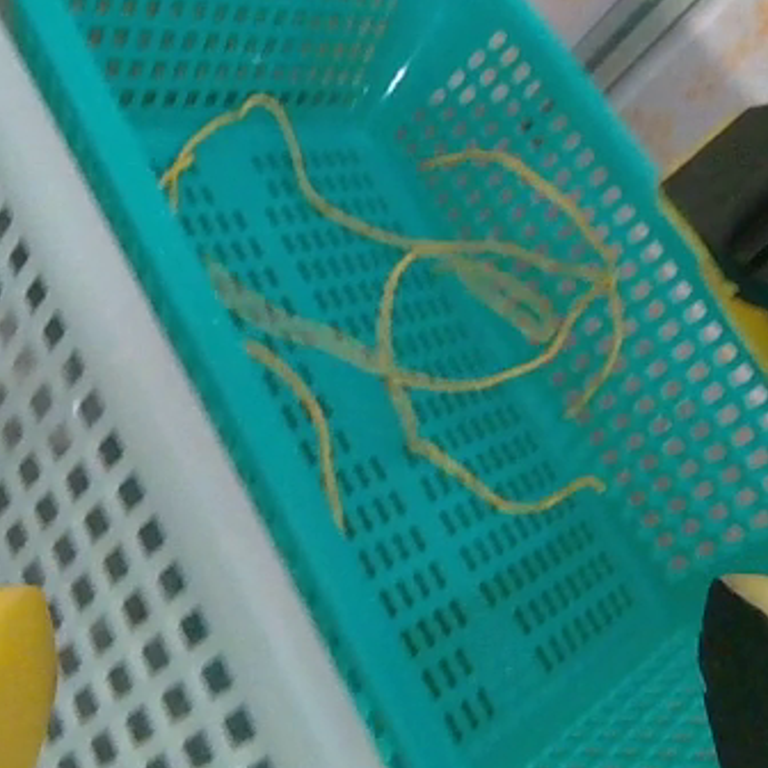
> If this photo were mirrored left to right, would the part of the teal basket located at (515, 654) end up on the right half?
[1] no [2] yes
1
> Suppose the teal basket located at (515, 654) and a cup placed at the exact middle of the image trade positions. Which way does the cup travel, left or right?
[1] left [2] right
2
